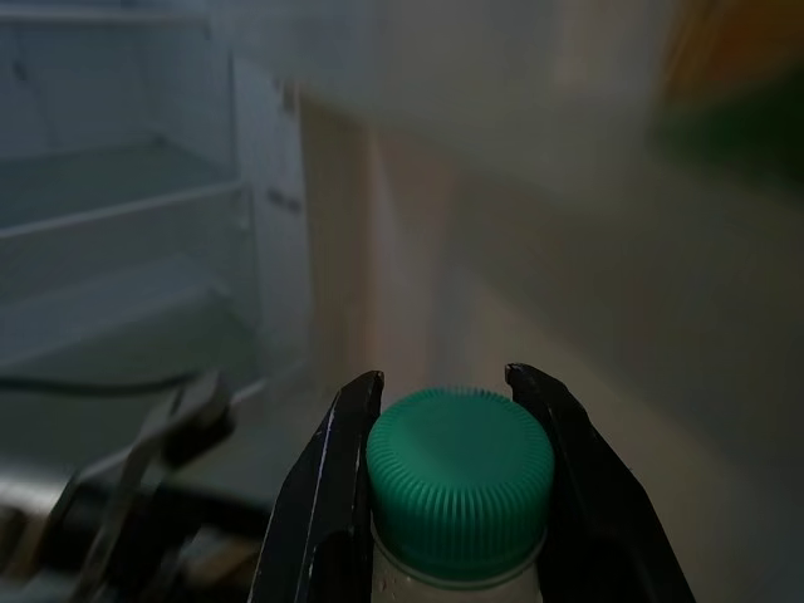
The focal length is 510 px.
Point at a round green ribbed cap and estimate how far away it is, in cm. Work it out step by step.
Location: (459, 459)
Opposite edges: (460, 390), (460, 579)
Span in pixels = 579 - 390 = 189 px
Actual span: about 2.7 cm
Distance from the camera = focal length * actual span / span in pixels = 510 * 2.7 / 189 = 7.3 cm
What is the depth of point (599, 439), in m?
0.078
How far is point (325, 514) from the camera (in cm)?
6.7
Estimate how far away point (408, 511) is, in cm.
6.5
